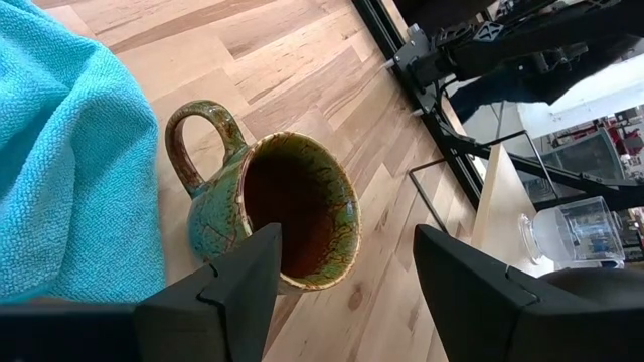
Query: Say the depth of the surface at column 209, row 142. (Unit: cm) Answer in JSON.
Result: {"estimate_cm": 29.9}
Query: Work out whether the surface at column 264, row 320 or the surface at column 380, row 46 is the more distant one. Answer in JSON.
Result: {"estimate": "surface at column 380, row 46"}
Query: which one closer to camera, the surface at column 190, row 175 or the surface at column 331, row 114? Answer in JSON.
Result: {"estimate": "surface at column 190, row 175"}
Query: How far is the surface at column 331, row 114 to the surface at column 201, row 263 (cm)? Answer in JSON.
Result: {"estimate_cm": 26.5}
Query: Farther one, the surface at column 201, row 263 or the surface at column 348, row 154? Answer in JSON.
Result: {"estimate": "surface at column 348, row 154"}
